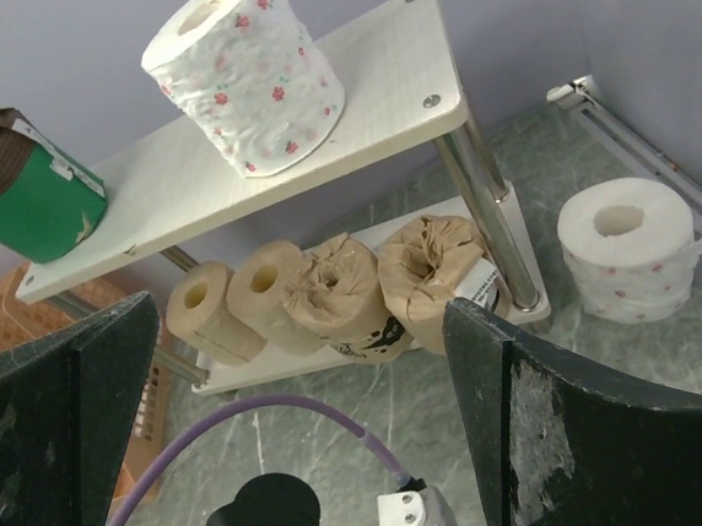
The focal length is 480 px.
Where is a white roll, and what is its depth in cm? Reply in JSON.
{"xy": [233, 58], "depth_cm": 31.1}
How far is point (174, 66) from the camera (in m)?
0.31
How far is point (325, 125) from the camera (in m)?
0.36
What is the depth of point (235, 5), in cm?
29.8
